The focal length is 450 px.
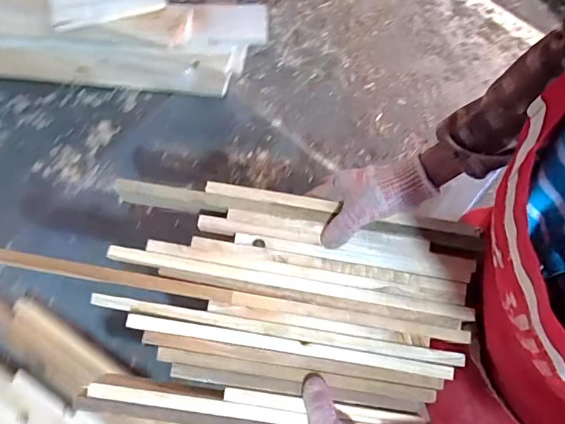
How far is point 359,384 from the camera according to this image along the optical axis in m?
0.500

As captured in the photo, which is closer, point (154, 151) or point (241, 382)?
point (241, 382)

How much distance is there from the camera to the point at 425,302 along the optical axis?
0.521 meters

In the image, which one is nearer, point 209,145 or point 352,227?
point 352,227

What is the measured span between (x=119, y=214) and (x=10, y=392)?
28.2 cm

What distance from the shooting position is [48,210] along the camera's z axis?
0.728 meters

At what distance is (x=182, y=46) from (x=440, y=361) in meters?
0.569

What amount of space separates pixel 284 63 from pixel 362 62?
0.141 metres

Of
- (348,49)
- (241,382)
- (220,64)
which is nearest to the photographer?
(241,382)

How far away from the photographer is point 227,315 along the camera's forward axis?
50.3 centimetres

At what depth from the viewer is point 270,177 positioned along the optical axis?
0.743 m

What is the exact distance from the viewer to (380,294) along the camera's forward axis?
1.706ft

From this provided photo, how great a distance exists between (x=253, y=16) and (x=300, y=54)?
13.2 centimetres

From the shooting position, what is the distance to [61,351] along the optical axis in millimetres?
612

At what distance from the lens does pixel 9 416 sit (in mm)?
581

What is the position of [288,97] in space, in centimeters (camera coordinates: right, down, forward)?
(1.1, -20.1, 79.0)

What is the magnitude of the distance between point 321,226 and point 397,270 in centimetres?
10.3

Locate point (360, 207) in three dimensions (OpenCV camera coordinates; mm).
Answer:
(86, -5, 501)

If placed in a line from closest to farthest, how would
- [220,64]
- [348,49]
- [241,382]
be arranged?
[241,382] < [220,64] < [348,49]

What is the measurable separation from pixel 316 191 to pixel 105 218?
1.186ft

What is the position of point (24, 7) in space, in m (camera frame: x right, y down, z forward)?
(-0.396, -0.313, 0.689)

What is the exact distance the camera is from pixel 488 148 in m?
0.464
